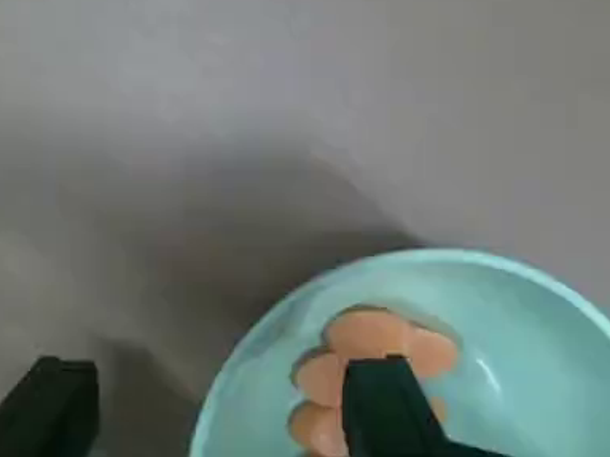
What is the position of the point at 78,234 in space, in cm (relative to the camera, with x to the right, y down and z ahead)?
(-7.5, 0.2, 19.9)

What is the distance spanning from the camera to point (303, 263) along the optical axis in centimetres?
20.7

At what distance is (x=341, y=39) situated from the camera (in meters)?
0.201

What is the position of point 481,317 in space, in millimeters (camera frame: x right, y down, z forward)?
(55, 28, 199)

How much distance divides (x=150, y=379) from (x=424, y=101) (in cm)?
13.0

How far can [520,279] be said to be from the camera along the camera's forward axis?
0.172 metres

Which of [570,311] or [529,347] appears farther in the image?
[529,347]

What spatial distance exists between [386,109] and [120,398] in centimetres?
13.1

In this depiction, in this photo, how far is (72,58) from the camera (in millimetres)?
193

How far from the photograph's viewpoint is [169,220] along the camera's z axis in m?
0.201

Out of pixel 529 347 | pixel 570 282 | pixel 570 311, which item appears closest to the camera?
pixel 570 311

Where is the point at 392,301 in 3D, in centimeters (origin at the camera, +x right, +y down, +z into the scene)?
(2.8, 2.3, 20.2)

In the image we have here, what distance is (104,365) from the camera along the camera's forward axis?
0.204 m

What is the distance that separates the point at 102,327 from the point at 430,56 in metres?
0.141

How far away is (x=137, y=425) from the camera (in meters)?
0.206

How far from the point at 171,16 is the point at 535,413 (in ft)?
0.563

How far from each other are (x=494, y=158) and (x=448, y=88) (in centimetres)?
2.8

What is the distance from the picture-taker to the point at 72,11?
0.630 ft

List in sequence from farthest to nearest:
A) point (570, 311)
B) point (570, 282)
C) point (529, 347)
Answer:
point (570, 282) > point (529, 347) > point (570, 311)

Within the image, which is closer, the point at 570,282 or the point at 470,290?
the point at 470,290

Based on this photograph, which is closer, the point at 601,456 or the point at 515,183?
the point at 601,456

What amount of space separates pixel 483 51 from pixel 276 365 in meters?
0.124

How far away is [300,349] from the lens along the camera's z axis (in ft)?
0.670
